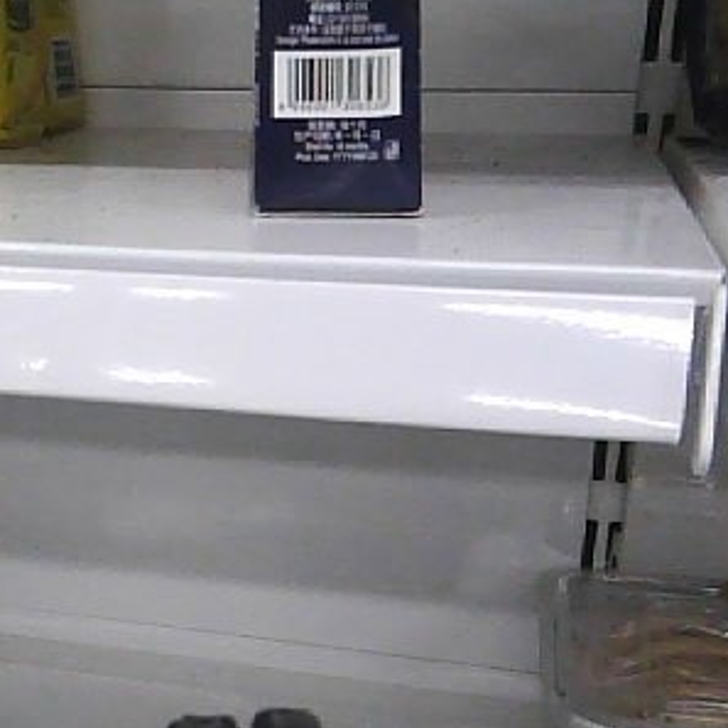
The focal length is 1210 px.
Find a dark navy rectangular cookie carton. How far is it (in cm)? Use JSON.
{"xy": [337, 11], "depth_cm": 28.3}
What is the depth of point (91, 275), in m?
0.261
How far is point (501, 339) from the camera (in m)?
0.238
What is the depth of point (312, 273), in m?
0.252
